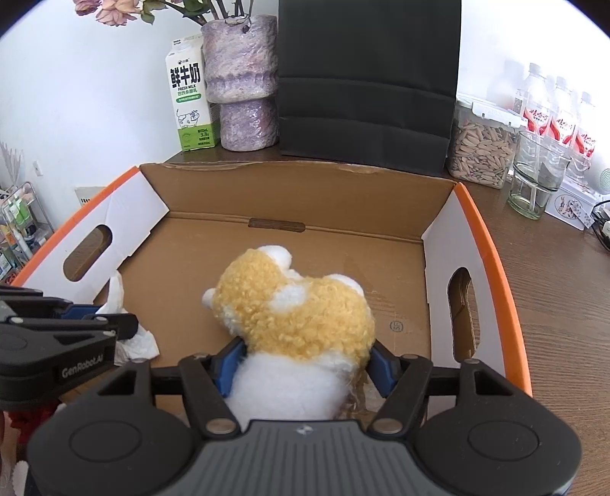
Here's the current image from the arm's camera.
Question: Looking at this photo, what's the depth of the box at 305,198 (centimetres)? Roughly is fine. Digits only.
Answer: 25

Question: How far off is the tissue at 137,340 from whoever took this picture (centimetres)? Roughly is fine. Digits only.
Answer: 17

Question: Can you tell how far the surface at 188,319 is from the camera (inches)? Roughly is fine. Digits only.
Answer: 8

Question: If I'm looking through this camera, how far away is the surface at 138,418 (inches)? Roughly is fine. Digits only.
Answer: 2

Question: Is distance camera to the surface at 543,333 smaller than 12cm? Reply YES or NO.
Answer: NO

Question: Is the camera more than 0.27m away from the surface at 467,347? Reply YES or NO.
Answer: NO

